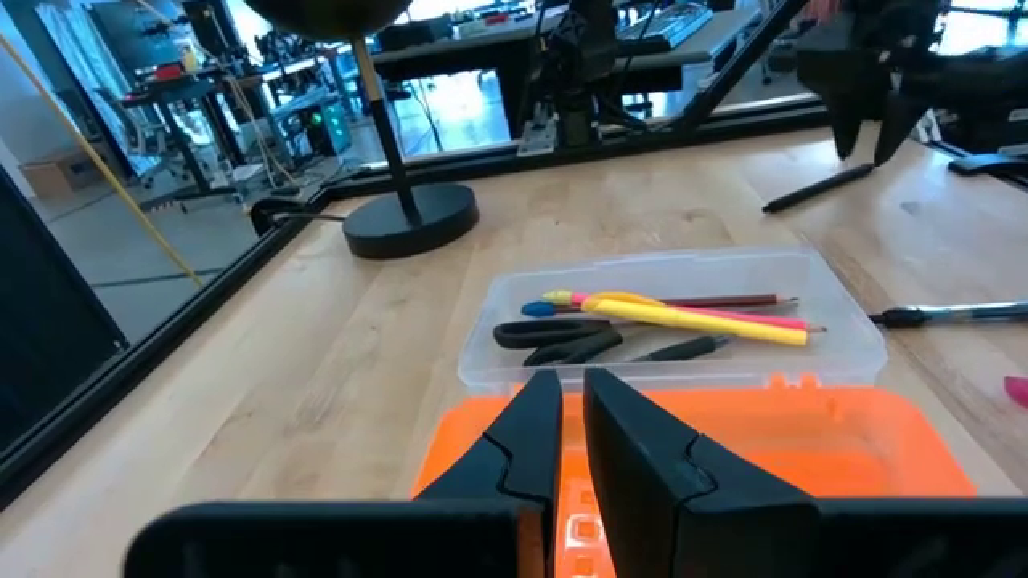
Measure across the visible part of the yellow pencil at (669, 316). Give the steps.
Physical size ≈ 13.4 cm
Edge pixels: (584, 302), (807, 340)
Size in the image = sqrt((807 - 584)^2 + (340 - 302)^2) = 226 px
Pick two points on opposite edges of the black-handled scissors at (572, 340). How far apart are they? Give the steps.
Physical size ≈ 7.9 cm
Edge pixels: (499, 344), (622, 338)
Size in the image = sqrt((622 - 499)^2 + (344 - 338)^2) = 123 px
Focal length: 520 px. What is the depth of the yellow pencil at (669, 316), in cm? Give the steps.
Depth = focal length * physical size / size in the image = 520 * 13.4 / 226 = 30.8 cm
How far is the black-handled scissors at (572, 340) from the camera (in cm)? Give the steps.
Depth = focal length * physical size / size in the image = 520 * 7.9 / 123 = 33.4 cm
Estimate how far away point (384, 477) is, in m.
0.282
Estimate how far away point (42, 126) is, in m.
3.823
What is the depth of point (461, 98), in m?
3.291
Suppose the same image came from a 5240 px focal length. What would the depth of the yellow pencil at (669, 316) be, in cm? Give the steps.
Depth = focal length * physical size / size in the image = 5240 * 13.4 / 226 = 310.7 cm
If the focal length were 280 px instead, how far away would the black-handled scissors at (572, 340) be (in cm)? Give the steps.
Depth = focal length * physical size / size in the image = 280 * 7.9 / 123 = 18.0 cm
